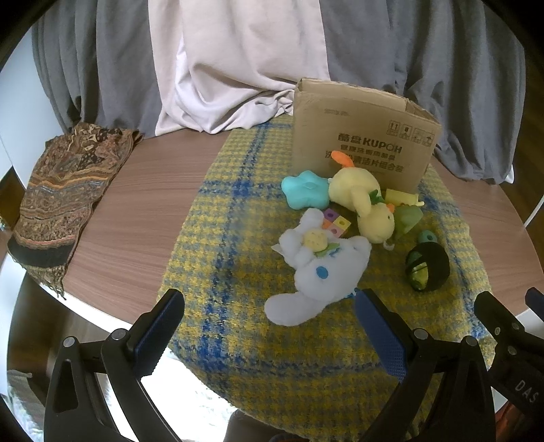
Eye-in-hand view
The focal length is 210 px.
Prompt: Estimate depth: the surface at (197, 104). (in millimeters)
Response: 419 mm

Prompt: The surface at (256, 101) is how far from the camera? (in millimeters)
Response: 484 mm

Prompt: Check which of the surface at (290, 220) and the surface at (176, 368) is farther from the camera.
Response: the surface at (290, 220)

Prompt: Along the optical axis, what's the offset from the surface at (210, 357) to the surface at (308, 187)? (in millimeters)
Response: 117 mm

